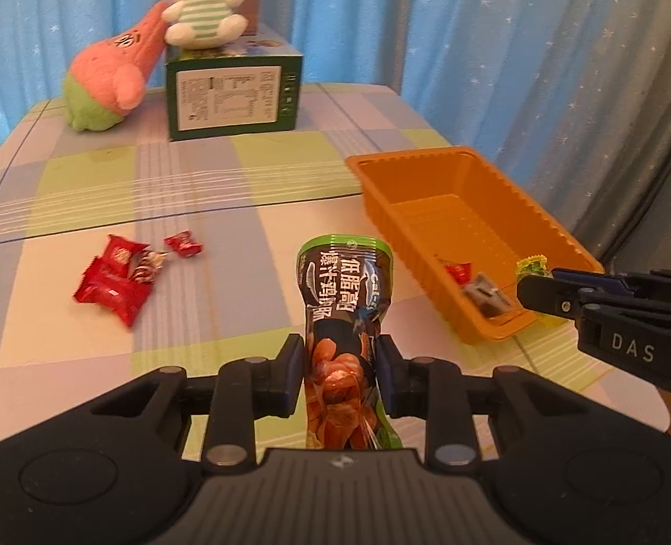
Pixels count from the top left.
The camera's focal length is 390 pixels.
What is the depth value of the long dark green-edged snack pouch near [343, 315]?
(A) 7 cm
(B) 15 cm
(C) 23 cm
(D) 10 cm
Answer: (B)
Find which of the surface at [292, 468] and the surface at [506, 347] lies farther from the camera.
(A) the surface at [506, 347]
(B) the surface at [292, 468]
Answer: (A)
Is the surface at [603, 503] nearer the camera than the surface at [451, 358], or is it the reverse?
(A) the surface at [451, 358]
(B) the surface at [603, 503]
Answer: (B)
I need the actual distance from the surface at [451, 358] to the long dark green-edged snack pouch near [343, 315], not the on-screen one.
(A) 94 cm
(B) 23 cm
(C) 37 cm
(D) 59 cm
Answer: (B)
What depth would a depth sensor at the camera report for the surface at [369, 91]?
(A) 77 cm
(B) 439 cm
(C) 138 cm
(D) 246 cm
Answer: (A)
Give an estimate of the distance between the surface at [369, 91] and the surface at [292, 468].
(A) 157 cm
(B) 83 cm
Answer: (B)
